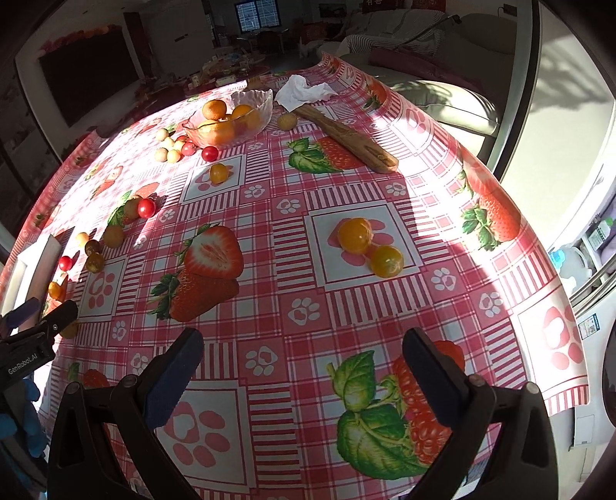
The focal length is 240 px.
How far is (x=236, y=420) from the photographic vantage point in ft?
0.358

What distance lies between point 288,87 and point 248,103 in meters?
0.071

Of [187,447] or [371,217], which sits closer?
[187,447]

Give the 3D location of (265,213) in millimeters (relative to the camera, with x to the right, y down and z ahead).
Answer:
(-30, -41, 193)

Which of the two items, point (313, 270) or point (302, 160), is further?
point (302, 160)

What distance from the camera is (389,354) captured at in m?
0.121

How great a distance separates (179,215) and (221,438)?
197mm

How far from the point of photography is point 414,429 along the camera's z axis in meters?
0.093

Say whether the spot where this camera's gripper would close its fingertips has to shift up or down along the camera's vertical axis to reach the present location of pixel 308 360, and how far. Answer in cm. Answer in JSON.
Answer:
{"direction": "down", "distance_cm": 1.9}

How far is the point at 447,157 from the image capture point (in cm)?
17.0

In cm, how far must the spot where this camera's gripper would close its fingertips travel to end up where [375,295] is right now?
5.0

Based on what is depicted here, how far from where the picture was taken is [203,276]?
0.542ft

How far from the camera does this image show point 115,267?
0.611 feet

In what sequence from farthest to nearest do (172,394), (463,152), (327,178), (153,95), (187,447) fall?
(153,95) > (327,178) > (463,152) > (187,447) > (172,394)

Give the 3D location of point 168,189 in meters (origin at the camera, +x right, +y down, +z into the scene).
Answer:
(-0.160, -0.088, 0.241)

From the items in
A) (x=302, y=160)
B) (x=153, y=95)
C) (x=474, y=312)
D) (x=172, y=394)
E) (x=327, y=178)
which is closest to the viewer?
(x=172, y=394)

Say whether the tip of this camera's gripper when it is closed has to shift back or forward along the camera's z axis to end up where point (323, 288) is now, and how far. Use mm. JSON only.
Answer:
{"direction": "forward", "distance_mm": 21}

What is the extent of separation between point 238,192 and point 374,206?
12.5 cm

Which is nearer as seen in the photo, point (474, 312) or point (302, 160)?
point (474, 312)

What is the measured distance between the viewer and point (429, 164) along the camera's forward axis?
0.189m

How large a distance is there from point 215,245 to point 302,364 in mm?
114

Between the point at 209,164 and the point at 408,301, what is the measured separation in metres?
0.260

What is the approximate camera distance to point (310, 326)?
5.40 inches

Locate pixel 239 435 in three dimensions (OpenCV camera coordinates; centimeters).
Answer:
(-3.5, 9.7, 10.4)

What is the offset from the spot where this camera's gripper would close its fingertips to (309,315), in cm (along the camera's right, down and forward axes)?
(0.4, -0.5, 1.2)

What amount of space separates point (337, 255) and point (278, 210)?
0.066 meters

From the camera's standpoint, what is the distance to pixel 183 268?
173 millimetres
